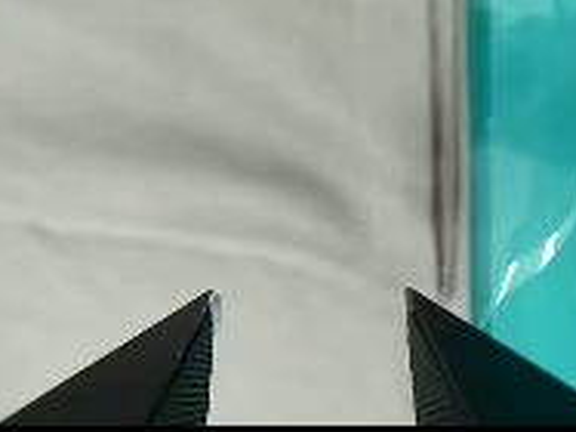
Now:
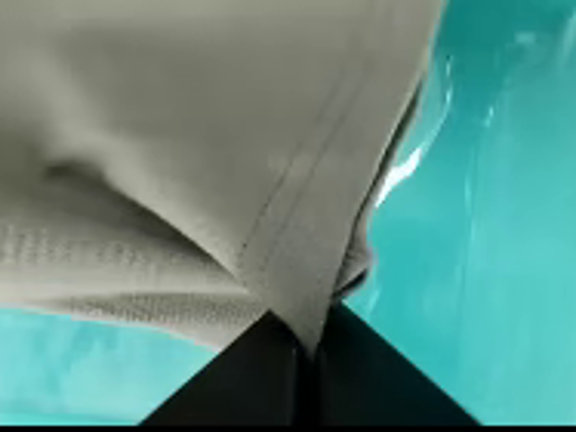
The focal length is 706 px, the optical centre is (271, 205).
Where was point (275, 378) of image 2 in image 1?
on the gripper
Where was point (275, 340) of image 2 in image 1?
on the gripper
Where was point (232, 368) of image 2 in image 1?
on the gripper
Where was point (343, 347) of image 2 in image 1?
on the gripper
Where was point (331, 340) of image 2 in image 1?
on the gripper
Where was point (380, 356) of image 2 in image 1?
on the gripper
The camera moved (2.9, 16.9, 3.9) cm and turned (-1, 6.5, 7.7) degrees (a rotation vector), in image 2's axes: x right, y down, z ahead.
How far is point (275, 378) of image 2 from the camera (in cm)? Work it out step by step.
Same point in image 1: it moves with the camera, so can't triangulate
Depth ≈ 12.0 cm
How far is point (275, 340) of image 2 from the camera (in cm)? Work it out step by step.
Same point in image 1: it moves with the camera, so can't triangulate
Depth ≈ 13.4 cm
